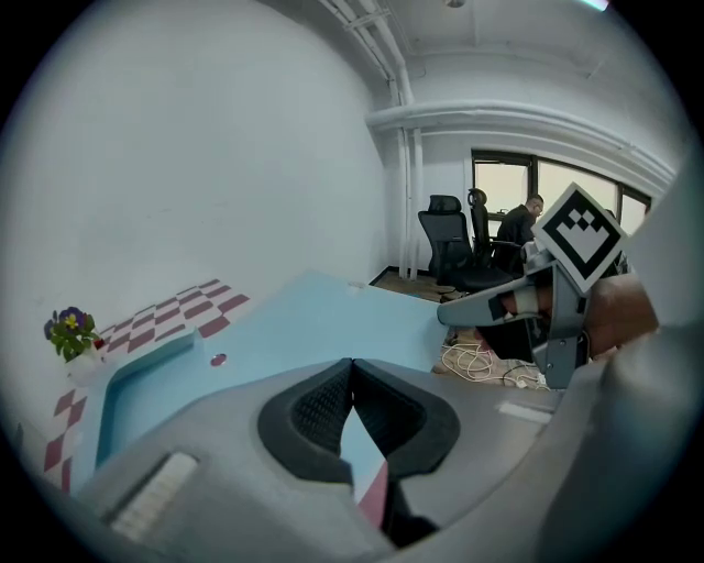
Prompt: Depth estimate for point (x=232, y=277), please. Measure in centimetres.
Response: It's roughly 65.4 centimetres from the lens.

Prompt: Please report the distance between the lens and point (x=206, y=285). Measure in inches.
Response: 19.8 inches or so.

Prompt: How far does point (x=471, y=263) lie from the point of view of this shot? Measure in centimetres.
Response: I'd say 135.1 centimetres.

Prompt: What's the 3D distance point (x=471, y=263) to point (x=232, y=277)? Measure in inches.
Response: Looks like 71.3 inches.

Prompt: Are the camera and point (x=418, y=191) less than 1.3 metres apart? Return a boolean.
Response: False

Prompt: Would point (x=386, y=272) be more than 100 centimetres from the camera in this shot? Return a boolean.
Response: True

